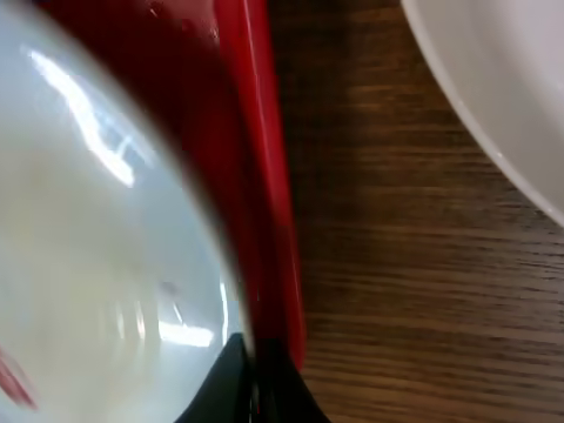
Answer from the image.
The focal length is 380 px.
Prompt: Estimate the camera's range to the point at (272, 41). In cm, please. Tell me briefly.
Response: Approximately 8.0 cm.

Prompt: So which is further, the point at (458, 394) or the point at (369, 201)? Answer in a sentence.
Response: My answer is the point at (458, 394).

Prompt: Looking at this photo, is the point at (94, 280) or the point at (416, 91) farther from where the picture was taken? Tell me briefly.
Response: the point at (94, 280)

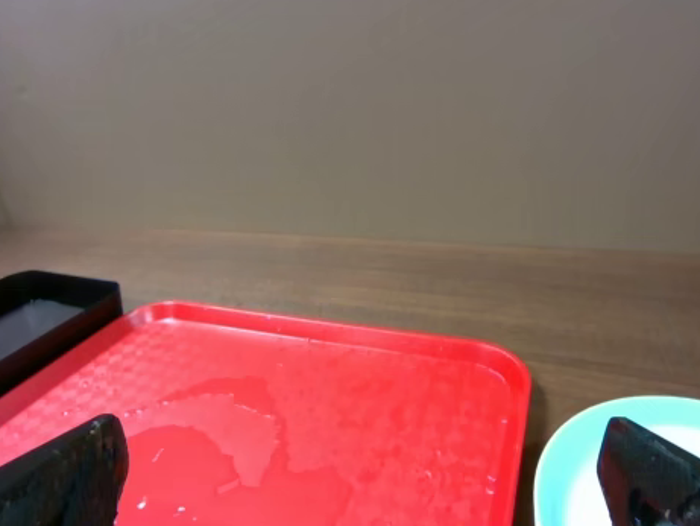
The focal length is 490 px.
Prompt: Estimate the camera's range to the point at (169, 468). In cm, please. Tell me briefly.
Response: Approximately 33.7 cm.

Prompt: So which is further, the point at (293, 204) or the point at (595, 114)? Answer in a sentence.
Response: My answer is the point at (293, 204).

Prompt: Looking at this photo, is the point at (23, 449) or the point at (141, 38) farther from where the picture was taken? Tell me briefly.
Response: the point at (141, 38)

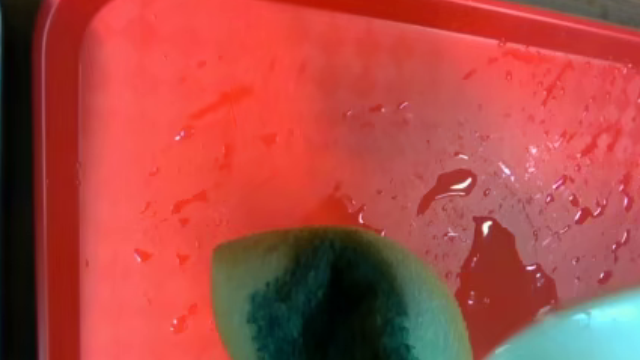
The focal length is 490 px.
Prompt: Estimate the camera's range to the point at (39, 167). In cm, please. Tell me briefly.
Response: Approximately 18.0 cm.

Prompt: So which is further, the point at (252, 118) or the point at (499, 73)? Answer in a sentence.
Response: My answer is the point at (499, 73).

